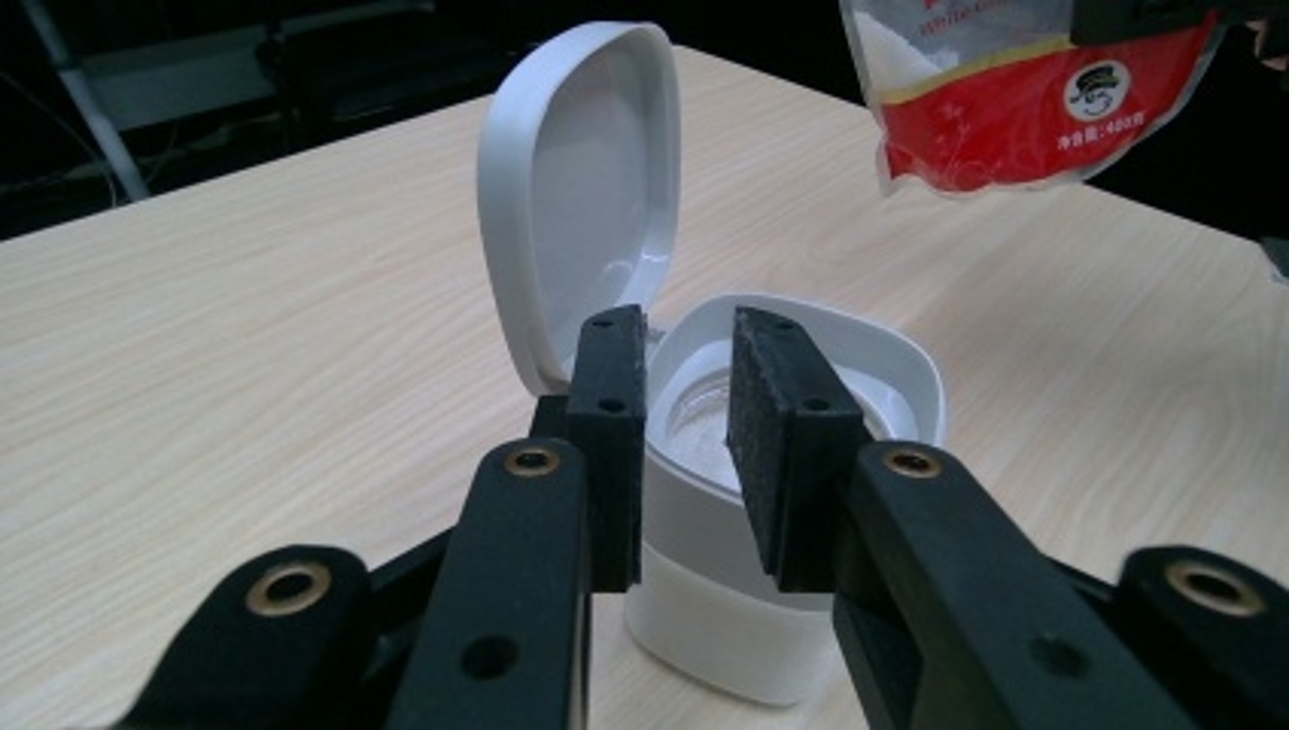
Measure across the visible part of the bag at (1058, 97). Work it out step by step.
Actual span ≈ 12.2 cm
Endpoints: (867, 97), (1187, 97)
Span in the image = 1187 − 867 = 320 px
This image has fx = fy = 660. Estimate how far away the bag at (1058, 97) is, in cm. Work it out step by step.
Depth = focal length × actual span ÷ span in the image = 660 × 12.2 ÷ 320 = 25.2 cm
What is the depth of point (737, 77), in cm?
60.9
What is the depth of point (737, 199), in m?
0.440
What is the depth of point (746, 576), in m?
0.158
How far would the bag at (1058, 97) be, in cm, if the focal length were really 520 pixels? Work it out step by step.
Depth = focal length × actual span ÷ span in the image = 520 × 12.2 ÷ 320 = 19.8 cm
